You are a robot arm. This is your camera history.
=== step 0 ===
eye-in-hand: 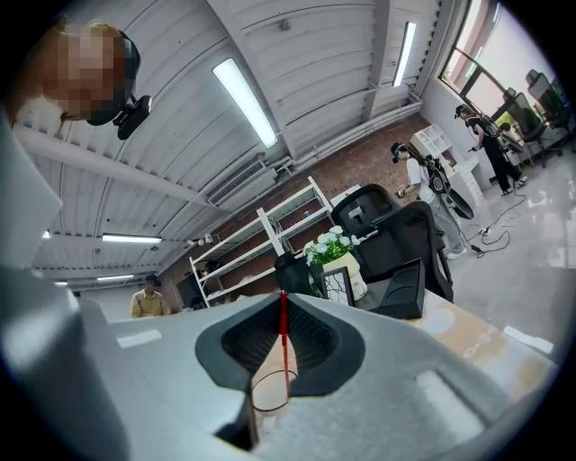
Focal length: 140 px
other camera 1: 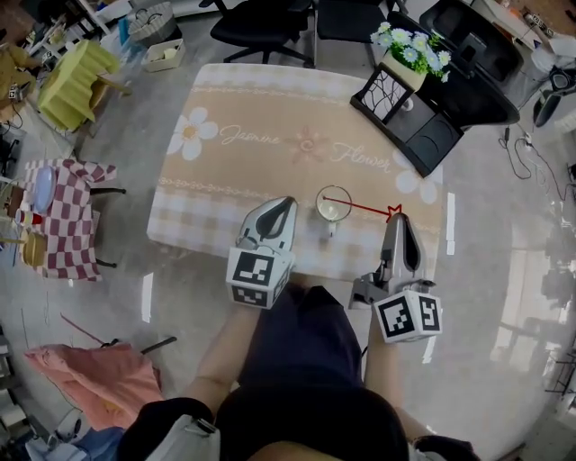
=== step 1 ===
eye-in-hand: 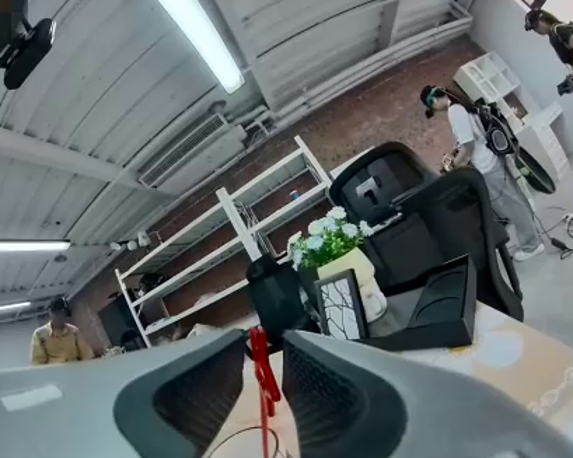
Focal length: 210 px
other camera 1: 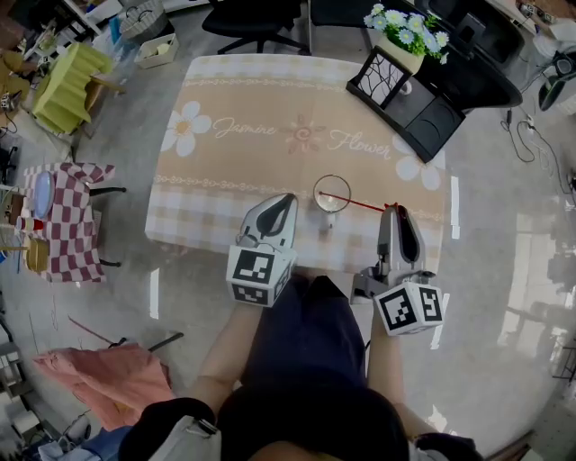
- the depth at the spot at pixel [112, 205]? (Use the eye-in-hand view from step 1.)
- around 244.1 centimeters
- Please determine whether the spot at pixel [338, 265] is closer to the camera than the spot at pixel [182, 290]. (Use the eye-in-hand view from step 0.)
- yep
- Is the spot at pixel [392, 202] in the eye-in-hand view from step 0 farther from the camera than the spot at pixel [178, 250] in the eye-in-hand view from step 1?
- nope
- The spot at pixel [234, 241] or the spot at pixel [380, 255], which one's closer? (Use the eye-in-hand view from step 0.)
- the spot at pixel [380, 255]
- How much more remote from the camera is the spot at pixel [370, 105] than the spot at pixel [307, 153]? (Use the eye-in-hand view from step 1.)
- around 51.3 centimeters
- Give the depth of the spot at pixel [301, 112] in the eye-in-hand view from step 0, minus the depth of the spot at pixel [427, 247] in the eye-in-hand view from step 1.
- 124.5 centimeters
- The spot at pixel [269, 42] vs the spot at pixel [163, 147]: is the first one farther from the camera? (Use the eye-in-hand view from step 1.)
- nope
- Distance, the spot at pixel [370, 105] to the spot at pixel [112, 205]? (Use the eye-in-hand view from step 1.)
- around 380.1 centimeters
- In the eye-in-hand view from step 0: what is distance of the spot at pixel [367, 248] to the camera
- around 49.0 centimeters
